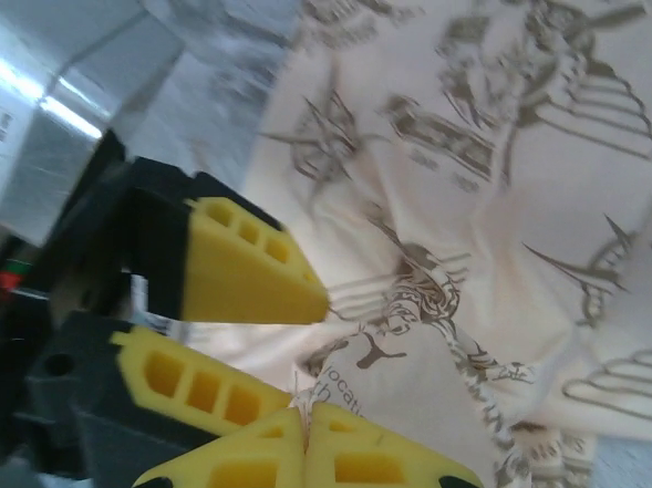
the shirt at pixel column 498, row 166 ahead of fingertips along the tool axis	0.184 m
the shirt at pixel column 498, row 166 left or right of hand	Right
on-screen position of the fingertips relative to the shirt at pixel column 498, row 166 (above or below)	Below
